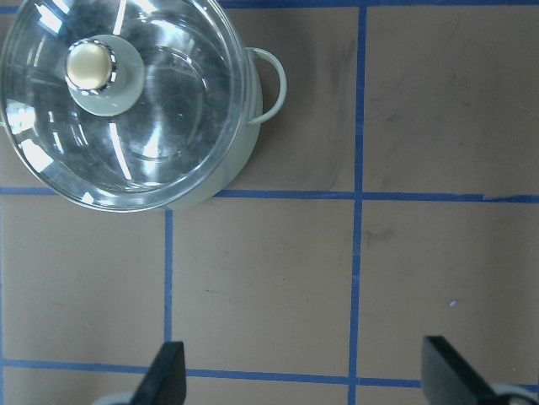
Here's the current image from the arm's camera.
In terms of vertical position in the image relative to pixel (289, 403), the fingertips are further up.
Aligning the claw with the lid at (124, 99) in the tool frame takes 139 mm left and 131 mm up.
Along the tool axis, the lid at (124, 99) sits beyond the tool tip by 188 mm.
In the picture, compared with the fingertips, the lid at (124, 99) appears higher.
